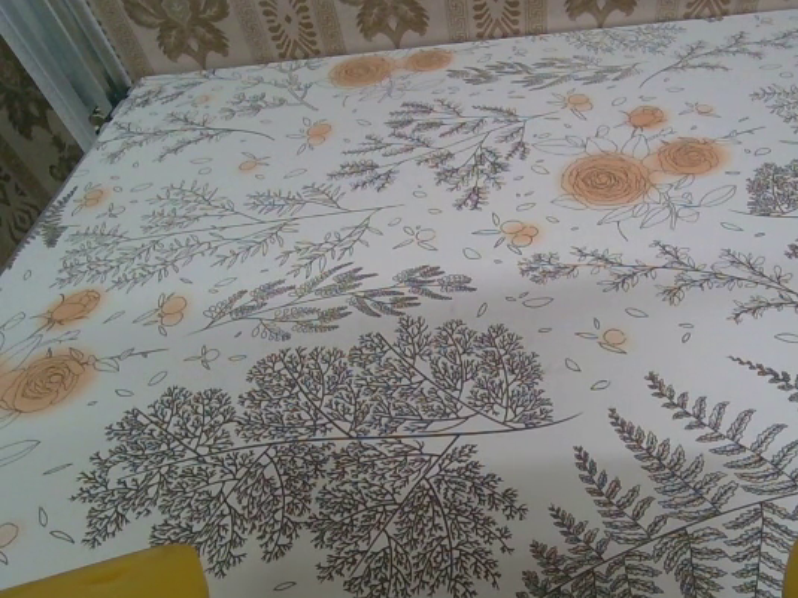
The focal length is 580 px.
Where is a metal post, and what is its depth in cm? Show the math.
Location: (60, 57)
Edge pixels: (35, 80), (102, 33)
Size in pixels = sqrt((102 - 35)^2 + (80 - 33)^2) = 82 px
Real size ≈ 5.4 cm
Depth = focal length * real size / size in pixels = 580 * 5.4 / 82 = 38.2 cm
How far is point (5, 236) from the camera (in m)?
0.346
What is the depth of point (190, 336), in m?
0.226
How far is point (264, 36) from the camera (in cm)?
40.2
